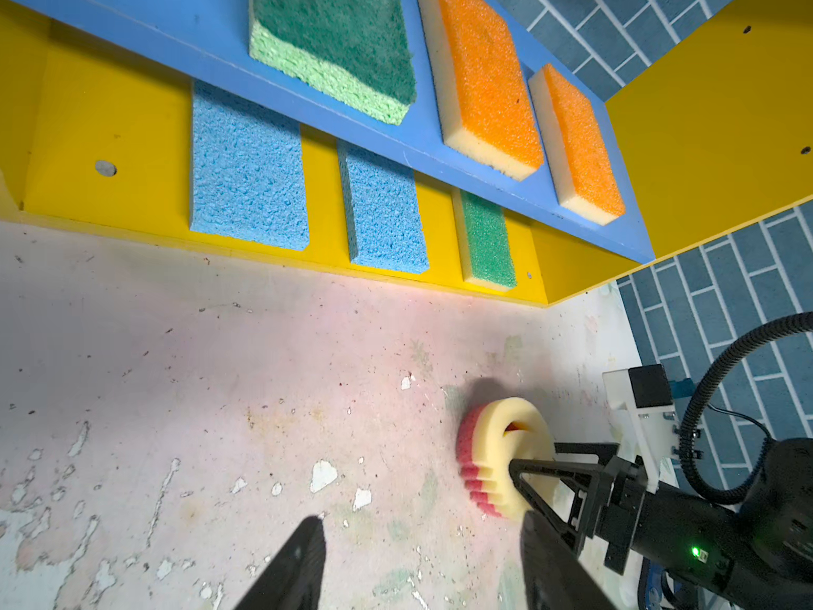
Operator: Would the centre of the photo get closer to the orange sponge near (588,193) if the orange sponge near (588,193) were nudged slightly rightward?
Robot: no
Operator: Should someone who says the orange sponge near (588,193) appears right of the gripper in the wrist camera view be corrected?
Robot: no
